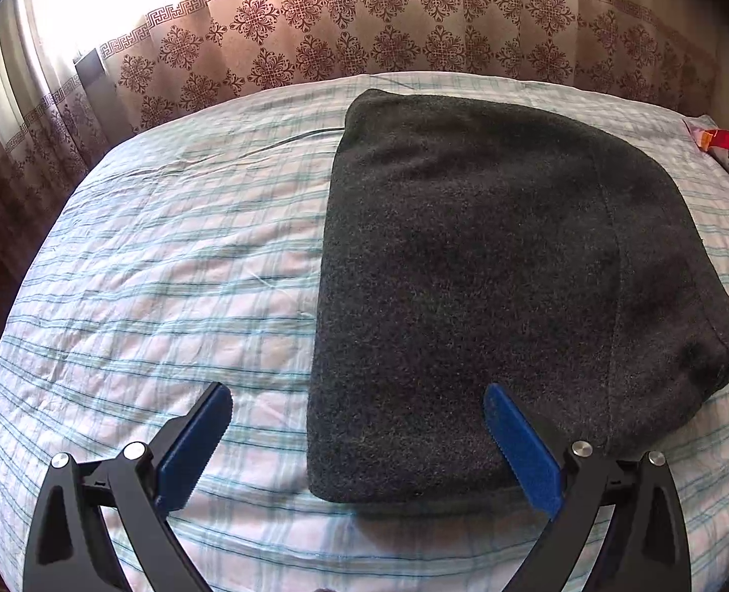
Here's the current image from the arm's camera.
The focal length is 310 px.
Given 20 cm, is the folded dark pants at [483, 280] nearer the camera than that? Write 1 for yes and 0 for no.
1

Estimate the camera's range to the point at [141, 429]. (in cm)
Looks like 15 cm.

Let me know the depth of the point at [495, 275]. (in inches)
Roughly 6 in.

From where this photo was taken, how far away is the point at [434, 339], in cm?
Somewhere near 13 cm.

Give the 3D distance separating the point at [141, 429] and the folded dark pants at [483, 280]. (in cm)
Around 23 cm, point to point.

